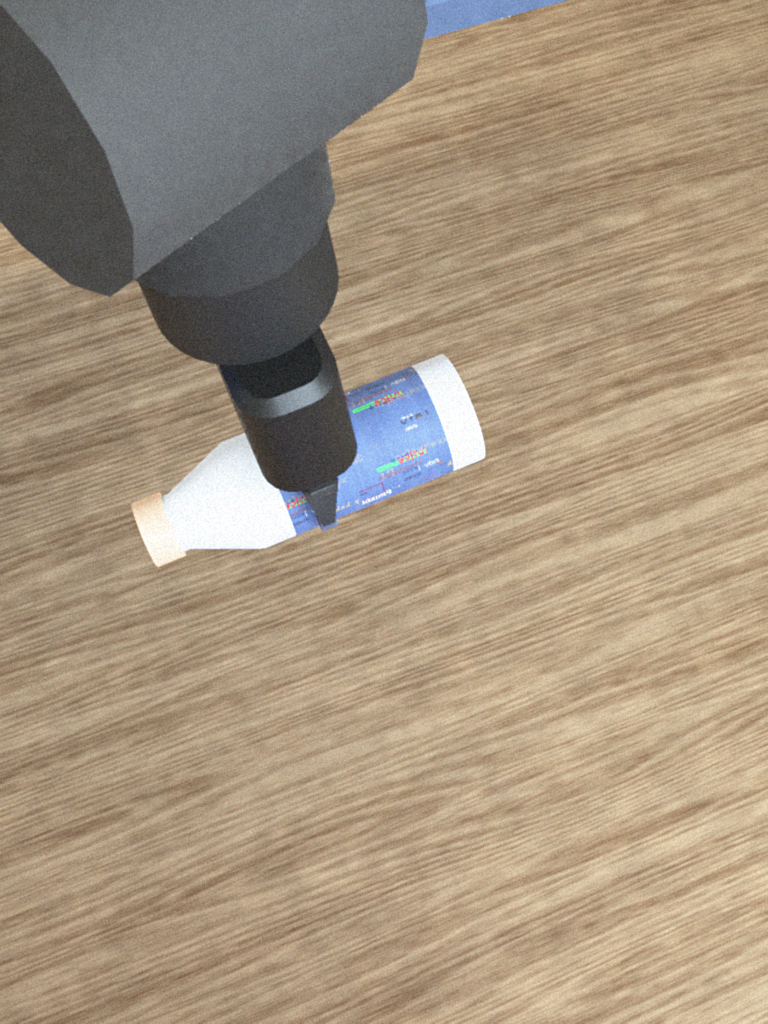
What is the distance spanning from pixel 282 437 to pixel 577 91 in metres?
1.623

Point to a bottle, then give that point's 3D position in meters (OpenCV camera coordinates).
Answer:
(392,458), at (0.004, -0.023, 0.574)

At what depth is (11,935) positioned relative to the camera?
1295mm

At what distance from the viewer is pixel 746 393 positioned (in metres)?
1.658

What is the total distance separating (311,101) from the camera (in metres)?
0.365

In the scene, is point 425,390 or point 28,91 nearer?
point 28,91

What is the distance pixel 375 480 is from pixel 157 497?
9.5cm

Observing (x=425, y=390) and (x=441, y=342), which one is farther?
(x=441, y=342)

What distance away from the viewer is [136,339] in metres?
1.696

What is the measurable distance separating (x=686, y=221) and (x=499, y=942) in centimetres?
100.6

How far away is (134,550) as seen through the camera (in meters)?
1.529

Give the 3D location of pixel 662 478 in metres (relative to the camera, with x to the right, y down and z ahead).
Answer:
(0.330, -0.040, 1.588)

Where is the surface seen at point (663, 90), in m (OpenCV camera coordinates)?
(0.408, -0.615, 1.956)

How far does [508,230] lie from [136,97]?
59.83 inches

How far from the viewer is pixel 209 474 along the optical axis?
0.574m

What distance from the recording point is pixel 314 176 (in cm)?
41.3

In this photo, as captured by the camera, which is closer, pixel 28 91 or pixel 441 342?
pixel 28 91

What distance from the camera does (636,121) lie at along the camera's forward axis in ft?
6.300
